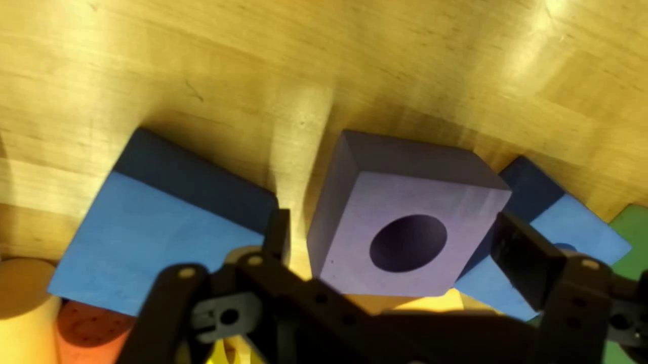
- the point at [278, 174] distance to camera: 19cm.
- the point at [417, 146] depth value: 19cm.
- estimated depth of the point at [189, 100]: 17cm.
